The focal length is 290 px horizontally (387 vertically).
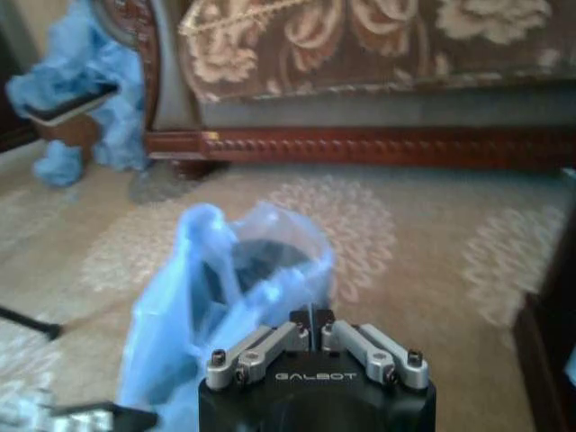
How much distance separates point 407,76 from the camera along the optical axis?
644 millimetres

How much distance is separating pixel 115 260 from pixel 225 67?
53.6 centimetres

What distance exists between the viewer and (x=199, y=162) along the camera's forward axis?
1.12 metres

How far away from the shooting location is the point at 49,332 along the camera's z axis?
0.71 meters

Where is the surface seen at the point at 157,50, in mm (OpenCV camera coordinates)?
(-406, -388, 879)

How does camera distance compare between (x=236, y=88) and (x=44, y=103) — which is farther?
(x=44, y=103)

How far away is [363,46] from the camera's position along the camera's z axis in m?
0.65

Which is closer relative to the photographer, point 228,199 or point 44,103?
point 228,199

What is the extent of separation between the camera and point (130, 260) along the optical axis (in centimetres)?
86.0

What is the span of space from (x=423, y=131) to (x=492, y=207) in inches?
9.40

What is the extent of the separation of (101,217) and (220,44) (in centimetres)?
65.7

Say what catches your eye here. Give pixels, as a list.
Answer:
- bag [225, 296]

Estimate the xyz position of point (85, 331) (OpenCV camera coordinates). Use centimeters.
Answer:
(-50.1, 20.1, 70.7)

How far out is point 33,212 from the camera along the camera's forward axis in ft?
3.63

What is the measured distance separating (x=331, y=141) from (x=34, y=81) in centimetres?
139.0

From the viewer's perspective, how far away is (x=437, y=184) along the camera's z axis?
2.848 feet

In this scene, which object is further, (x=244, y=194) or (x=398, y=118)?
(x=244, y=194)

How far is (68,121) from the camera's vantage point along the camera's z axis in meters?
1.25
